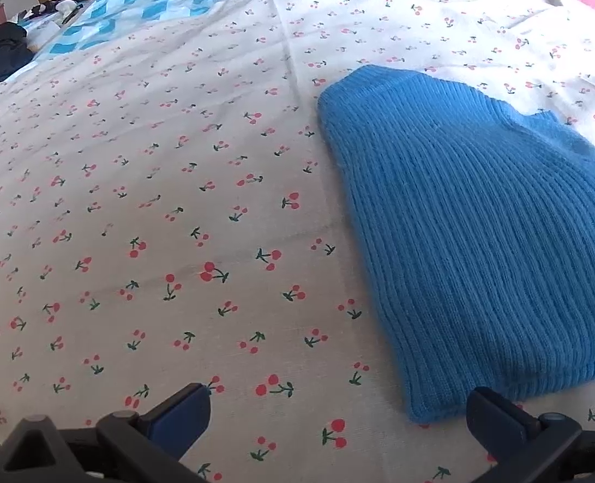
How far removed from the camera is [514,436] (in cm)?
8.7

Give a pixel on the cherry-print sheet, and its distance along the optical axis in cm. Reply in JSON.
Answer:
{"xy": [144, 221], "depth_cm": 28.7}

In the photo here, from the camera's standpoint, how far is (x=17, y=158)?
15.65 inches

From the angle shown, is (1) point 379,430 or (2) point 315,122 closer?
(1) point 379,430

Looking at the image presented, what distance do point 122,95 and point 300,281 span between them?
1.168 ft

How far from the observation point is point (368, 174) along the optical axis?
0.236 m

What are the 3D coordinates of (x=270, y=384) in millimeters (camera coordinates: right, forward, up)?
(-14, 198, -72)

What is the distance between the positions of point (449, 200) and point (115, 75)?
1.595 ft

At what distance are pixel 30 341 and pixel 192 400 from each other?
188 mm

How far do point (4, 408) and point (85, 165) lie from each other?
0.232 meters

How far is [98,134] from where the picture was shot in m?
0.386

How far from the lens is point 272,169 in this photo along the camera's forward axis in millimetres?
294

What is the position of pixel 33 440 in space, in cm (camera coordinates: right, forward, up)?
(-6.4, 7.2, -4.3)

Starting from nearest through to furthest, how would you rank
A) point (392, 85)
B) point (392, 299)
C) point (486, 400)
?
point (486, 400)
point (392, 299)
point (392, 85)

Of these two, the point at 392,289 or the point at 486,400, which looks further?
the point at 392,289

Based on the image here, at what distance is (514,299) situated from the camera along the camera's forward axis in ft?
0.552

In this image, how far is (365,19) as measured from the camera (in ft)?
1.554

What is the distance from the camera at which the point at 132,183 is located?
320 mm
